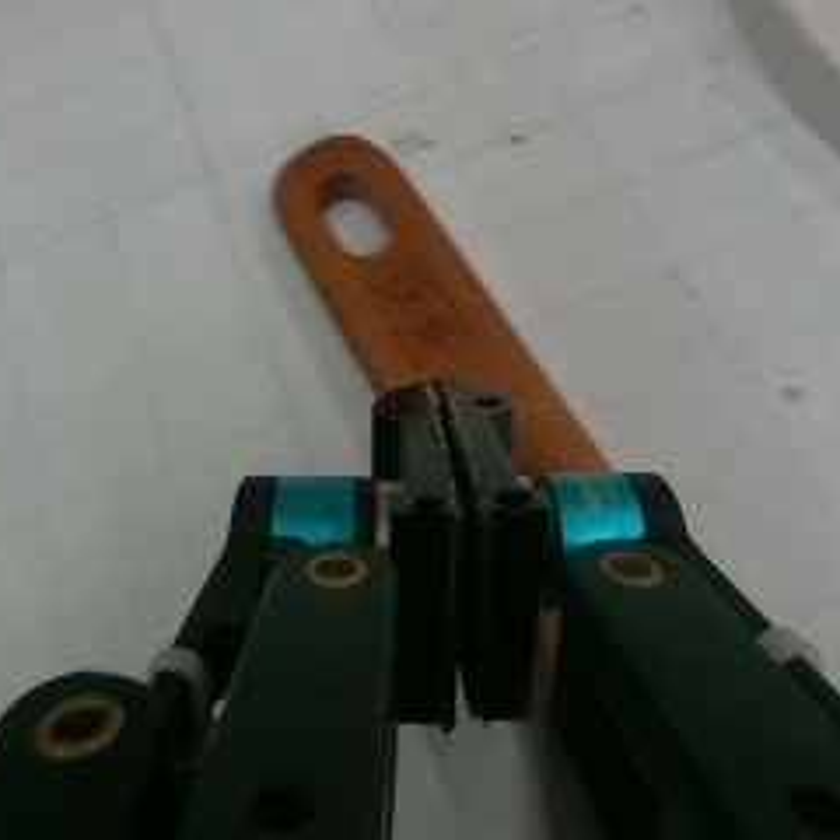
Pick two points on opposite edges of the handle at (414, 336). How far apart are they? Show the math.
Actual size: about 2.5 cm
Endpoints: (366, 371), (483, 288)
Size in the image = sqrt((483 - 366)^2 + (371 - 288)^2) = 143 px
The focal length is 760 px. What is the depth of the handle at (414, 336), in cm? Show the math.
Depth = focal length * actual size / size in the image = 760 * 2.5 / 143 = 13.3 cm
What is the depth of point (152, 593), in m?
0.125
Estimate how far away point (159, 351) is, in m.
0.143
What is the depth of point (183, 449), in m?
0.134
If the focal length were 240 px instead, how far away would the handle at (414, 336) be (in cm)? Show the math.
Depth = focal length * actual size / size in the image = 240 * 2.5 / 143 = 4.2 cm
